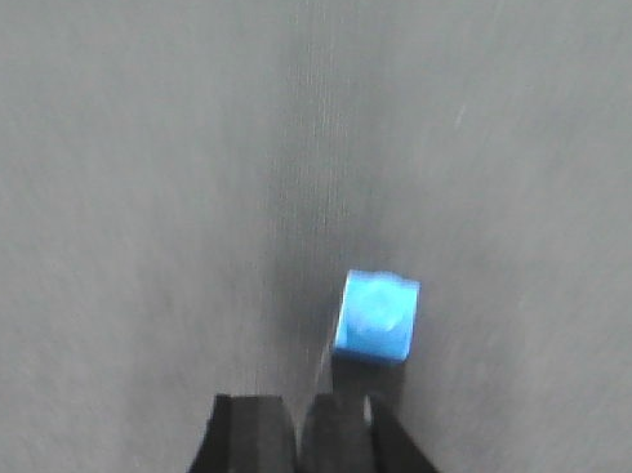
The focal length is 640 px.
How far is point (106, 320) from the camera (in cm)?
31.7
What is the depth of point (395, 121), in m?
0.341
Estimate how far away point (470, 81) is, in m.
0.346
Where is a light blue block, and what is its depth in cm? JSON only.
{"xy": [377, 317], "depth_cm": 28.8}
